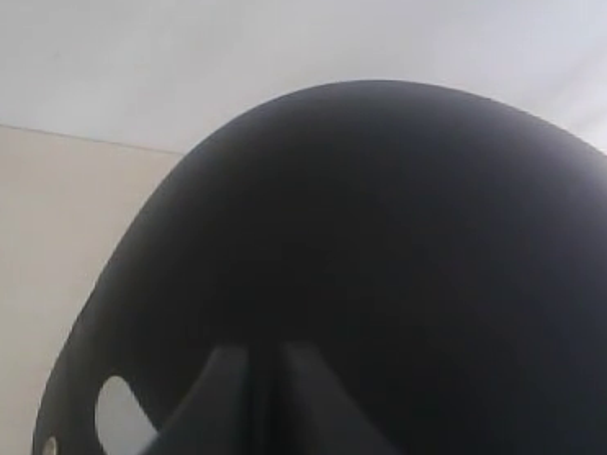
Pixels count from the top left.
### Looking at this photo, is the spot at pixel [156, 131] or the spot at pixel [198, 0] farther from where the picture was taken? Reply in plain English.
My answer is the spot at pixel [156, 131].

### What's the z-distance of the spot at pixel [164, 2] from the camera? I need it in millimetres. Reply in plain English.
About 691 mm from the camera.

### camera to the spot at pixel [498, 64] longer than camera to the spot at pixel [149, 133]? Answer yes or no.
Yes

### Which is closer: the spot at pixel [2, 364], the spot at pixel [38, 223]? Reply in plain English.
Should be the spot at pixel [2, 364].

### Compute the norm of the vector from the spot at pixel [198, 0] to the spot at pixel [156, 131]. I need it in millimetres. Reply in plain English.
Around 186 mm, point to point.

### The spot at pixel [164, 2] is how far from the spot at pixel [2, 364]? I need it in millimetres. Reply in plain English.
About 331 mm.

